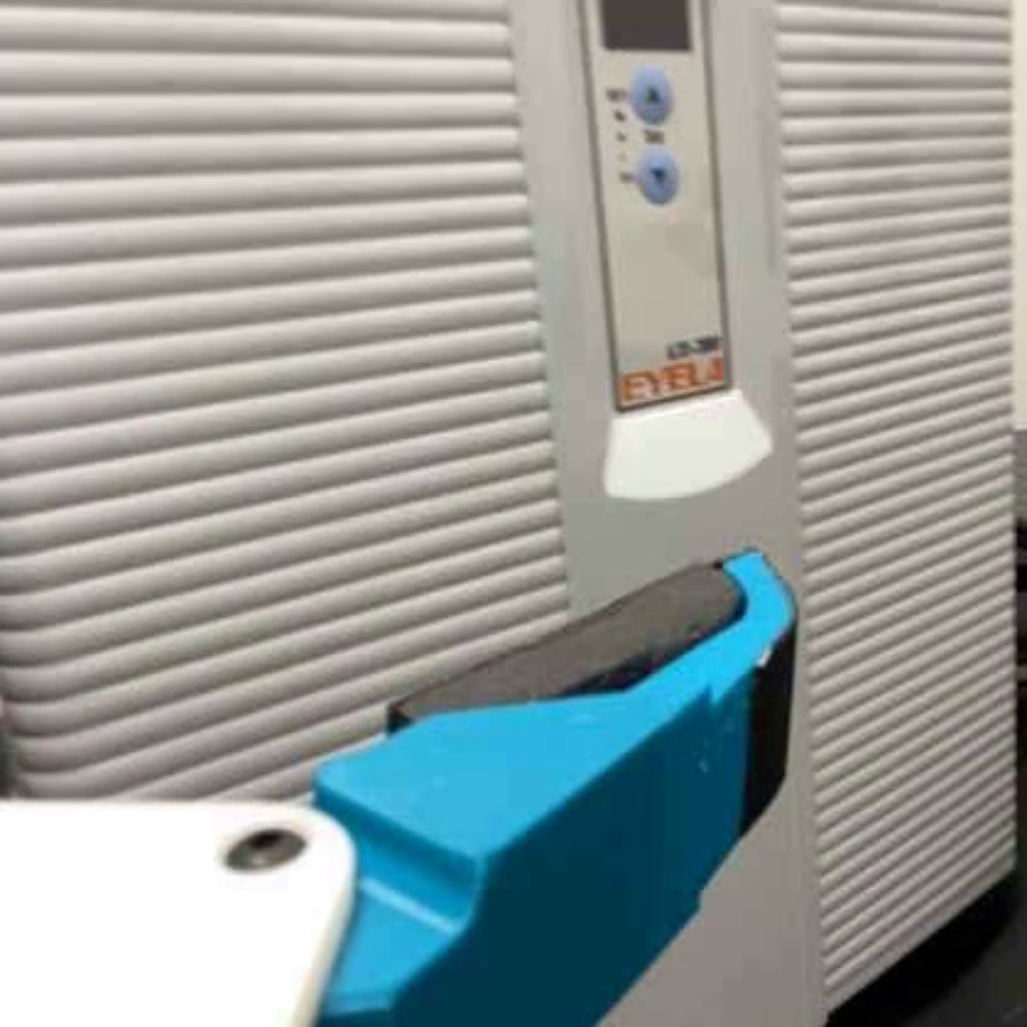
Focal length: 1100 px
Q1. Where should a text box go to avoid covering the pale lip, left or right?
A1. left

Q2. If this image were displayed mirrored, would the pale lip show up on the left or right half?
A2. left

